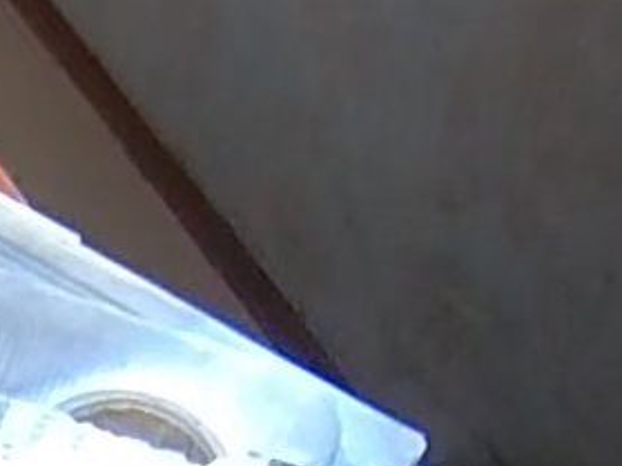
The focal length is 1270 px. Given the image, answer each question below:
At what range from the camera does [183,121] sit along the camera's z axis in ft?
4.28

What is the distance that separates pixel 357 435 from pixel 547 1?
28.1 centimetres

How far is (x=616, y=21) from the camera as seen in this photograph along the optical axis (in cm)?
61.1

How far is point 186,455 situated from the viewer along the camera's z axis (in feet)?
1.56

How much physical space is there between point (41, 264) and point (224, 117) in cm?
77.9

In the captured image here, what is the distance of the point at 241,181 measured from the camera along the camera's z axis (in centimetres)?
127.0

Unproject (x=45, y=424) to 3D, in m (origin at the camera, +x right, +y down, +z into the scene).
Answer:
(-0.100, 0.072, 0.469)

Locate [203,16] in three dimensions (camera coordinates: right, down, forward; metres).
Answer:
(-0.098, -0.195, 1.167)

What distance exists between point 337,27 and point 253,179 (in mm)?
318

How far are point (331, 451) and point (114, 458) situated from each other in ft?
0.27

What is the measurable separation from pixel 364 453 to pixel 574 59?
0.877 ft

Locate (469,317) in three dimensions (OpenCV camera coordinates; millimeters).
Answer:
(114, 62, 935)

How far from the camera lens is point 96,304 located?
0.48 metres

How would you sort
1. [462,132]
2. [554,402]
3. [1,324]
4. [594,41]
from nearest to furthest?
[1,324], [594,41], [462,132], [554,402]

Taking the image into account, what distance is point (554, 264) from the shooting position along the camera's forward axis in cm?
79.6

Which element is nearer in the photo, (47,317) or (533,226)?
(47,317)

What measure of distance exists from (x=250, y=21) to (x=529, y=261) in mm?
385

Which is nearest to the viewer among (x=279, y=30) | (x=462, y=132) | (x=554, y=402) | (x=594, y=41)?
(x=594, y=41)

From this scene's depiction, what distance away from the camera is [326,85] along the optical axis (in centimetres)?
106.8

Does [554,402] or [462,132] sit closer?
[462,132]

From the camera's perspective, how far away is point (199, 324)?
1.602 ft

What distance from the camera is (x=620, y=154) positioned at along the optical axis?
2.187 feet
